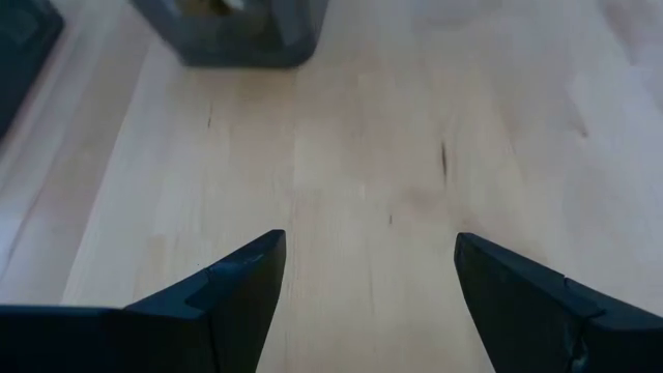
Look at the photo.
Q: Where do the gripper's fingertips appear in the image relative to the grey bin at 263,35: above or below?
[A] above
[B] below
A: [B]
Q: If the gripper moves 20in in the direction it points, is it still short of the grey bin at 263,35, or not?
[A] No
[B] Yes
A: [A]
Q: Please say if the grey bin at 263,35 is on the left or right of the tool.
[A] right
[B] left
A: [B]
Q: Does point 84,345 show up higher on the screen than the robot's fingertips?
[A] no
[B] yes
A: [A]
